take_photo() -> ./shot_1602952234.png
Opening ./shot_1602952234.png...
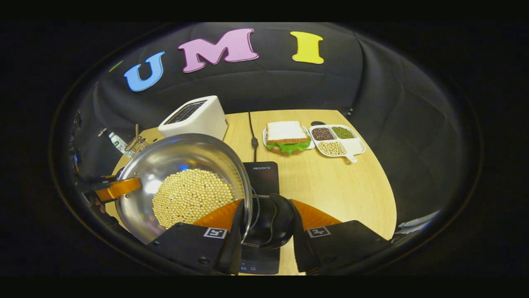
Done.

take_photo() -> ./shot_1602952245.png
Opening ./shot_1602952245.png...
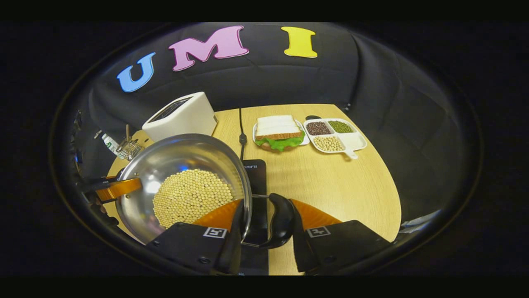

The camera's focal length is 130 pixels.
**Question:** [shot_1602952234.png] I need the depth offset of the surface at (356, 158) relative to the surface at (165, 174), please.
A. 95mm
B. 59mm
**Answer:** A.

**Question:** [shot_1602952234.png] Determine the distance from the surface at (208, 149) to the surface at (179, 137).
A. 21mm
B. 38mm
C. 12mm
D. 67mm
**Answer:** D.

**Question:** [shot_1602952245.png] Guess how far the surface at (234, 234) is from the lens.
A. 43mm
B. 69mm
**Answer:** B.

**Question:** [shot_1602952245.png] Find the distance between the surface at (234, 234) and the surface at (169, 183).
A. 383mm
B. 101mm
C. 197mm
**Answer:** C.

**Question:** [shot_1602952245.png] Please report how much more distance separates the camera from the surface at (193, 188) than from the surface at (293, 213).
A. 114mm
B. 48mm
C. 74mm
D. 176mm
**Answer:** C.

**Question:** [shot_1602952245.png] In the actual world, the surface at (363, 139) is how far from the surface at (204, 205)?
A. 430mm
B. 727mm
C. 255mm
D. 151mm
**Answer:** A.

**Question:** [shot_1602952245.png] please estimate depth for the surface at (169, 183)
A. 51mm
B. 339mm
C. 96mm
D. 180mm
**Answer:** D.

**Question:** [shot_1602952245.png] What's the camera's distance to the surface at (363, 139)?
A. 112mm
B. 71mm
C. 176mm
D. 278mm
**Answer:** D.

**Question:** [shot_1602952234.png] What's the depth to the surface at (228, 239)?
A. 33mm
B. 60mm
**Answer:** B.

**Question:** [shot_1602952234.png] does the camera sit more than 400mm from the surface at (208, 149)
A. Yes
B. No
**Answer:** B.

